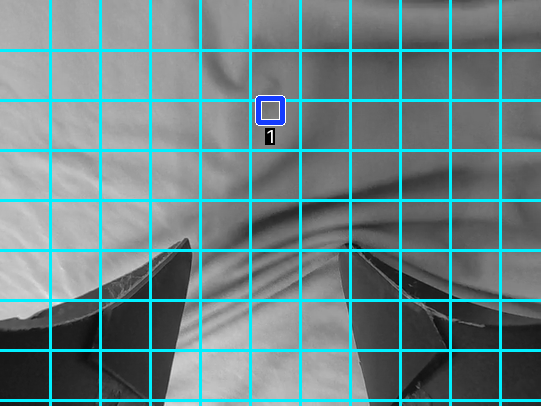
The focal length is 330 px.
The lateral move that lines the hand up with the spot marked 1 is 3 mm right.
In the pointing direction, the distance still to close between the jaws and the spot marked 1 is 44 mm.
